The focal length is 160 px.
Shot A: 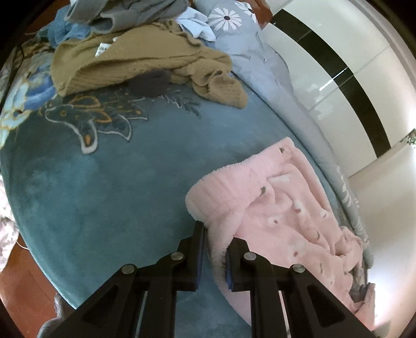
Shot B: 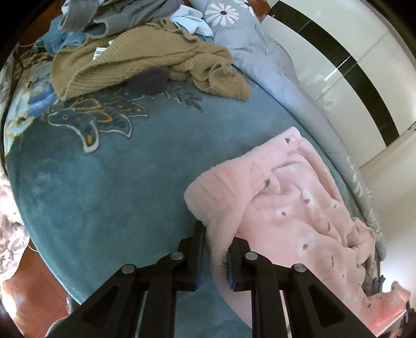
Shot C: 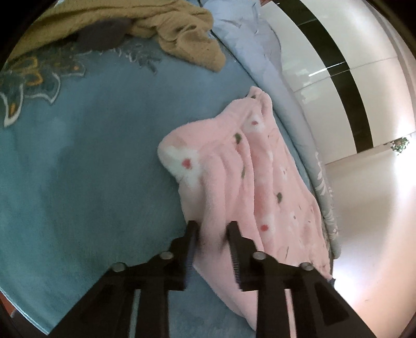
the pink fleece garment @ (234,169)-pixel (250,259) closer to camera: pixel (250,259)
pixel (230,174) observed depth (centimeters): 14.0
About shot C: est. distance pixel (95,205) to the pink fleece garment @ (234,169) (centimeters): 11.7
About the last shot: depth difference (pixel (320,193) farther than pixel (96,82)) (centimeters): 52.1
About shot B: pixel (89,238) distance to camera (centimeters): 8.6
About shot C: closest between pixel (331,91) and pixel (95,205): pixel (95,205)
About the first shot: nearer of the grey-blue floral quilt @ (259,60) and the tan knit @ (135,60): tan knit
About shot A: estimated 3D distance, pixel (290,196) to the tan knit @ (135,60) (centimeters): 28.4
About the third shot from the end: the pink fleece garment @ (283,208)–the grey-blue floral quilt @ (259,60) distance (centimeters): 73.5
